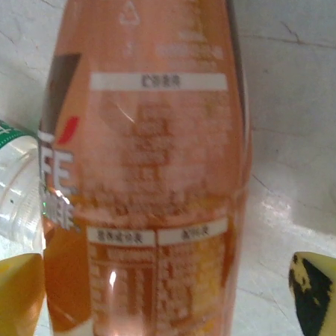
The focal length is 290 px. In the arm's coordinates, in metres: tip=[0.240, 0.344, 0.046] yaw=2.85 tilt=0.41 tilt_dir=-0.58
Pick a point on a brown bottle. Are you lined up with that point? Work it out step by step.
Brown bottle: at (151, 165)
Spot straight below the gripper: (166, 268)
Gap right in the picture ≈ 0.005 m (measured in the arm's xy plane; from this camera angle, the point appears left of the landing spot)
Gap up in the picture ≈ 0.043 m
Picture right, in the arm's axes = (cos(yaw), sin(yaw)) = (cos(2.85), sin(2.85)) = (-0.958, 0.287)
Picture up, in the arm's axes = (-sin(yaw), cos(yaw)) = (-0.287, -0.958)
Move = gap right × picture right + gap up × picture up = 0.005 × (-0.958, 0.287) + 0.043 × (-0.287, -0.958) = (-0.017, -0.040) m
New position = tip + move = (0.240, 0.344) + (-0.017, -0.040) = (0.223, 0.304) m
Length of the move = √((-0.017)² + (-0.040)²) = 0.043 m
Lined up (within 0.02 m)? 0.043 ≥ 0.02, so no
